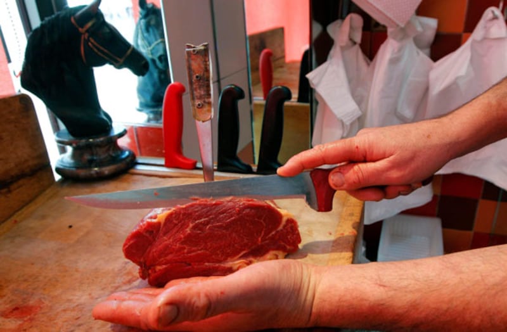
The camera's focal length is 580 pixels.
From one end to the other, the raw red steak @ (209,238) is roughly 20.0 cm.
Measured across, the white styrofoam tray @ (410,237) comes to 11.8 cm.
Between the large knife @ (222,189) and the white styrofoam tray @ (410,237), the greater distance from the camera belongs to the white styrofoam tray.
